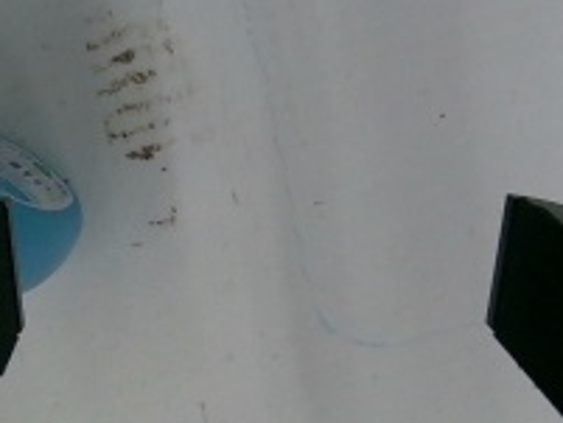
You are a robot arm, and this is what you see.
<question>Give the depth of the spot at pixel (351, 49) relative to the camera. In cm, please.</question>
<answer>About 29.0 cm from the camera.</answer>
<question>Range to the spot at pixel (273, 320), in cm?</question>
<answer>29.7 cm, roughly.</answer>
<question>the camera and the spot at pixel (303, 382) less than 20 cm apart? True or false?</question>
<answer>False.</answer>
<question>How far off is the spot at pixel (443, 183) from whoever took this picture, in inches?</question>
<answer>The camera is 11.9 in from the spot at pixel (443, 183).</answer>
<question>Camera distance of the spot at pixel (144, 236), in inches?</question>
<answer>Close to 11.2 in.</answer>
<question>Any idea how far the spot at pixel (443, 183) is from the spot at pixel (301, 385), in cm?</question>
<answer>Roughly 11.8 cm.</answer>
